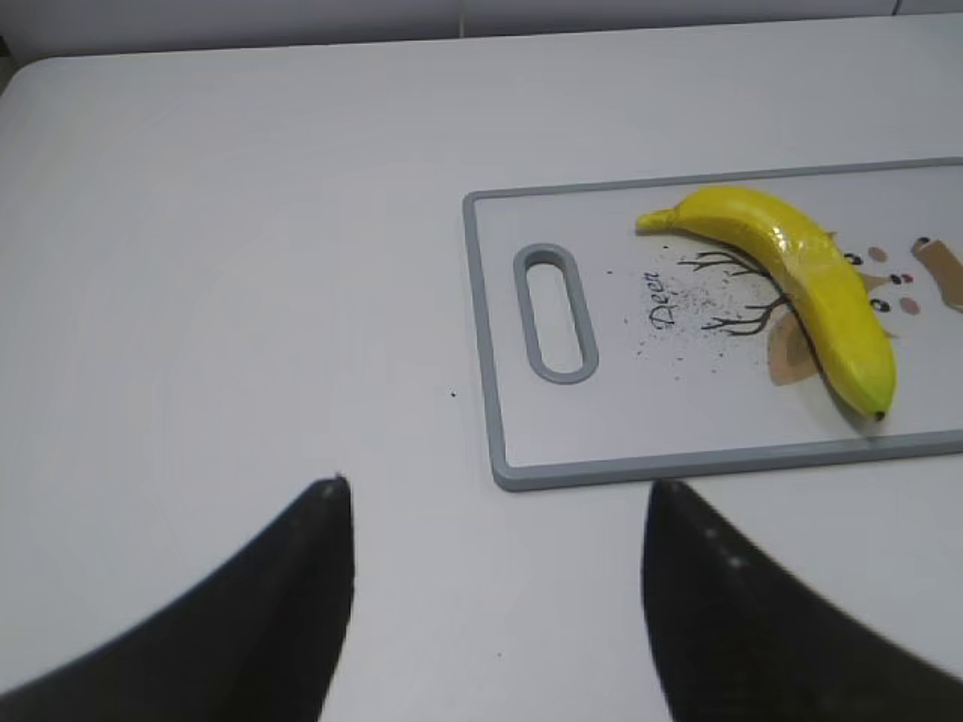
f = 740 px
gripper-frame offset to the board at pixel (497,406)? 0.1 in to the right, 4.1 in down and 10.4 in forward
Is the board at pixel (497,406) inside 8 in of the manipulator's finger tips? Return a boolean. false
